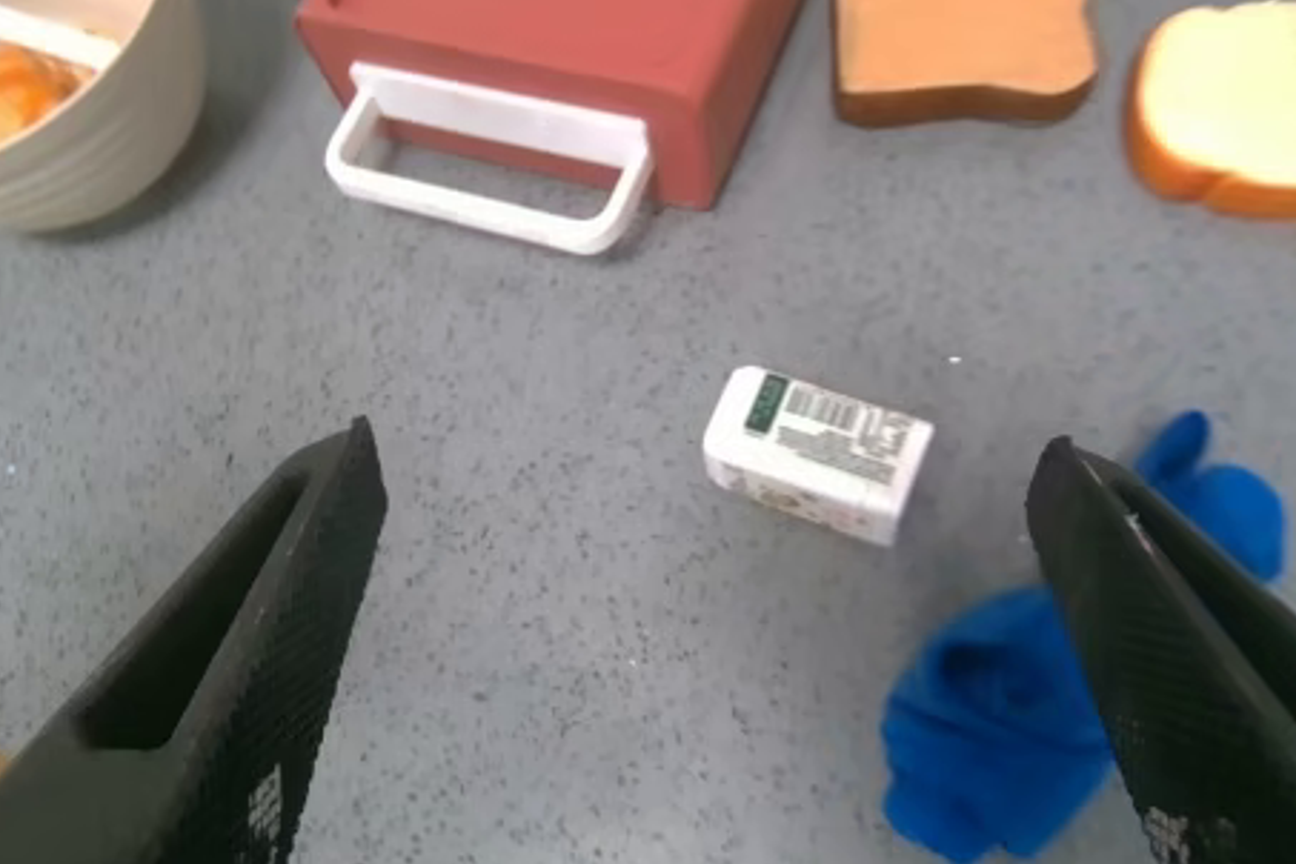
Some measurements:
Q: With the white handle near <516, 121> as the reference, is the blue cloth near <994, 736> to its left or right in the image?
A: Right.
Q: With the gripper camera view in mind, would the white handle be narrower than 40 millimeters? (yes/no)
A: No.
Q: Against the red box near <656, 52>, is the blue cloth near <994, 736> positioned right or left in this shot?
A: Right.
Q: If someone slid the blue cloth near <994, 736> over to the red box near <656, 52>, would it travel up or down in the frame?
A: Up.
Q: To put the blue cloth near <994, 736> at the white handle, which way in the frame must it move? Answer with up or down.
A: Up.
